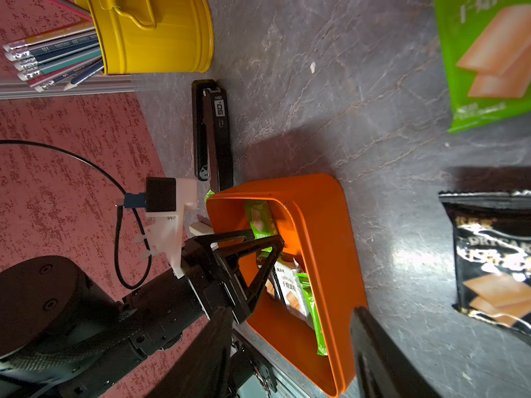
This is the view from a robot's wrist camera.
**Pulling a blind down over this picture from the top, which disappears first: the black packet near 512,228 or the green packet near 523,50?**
The green packet.

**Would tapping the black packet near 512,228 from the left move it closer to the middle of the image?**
No.

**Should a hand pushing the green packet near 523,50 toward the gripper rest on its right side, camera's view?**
Yes.

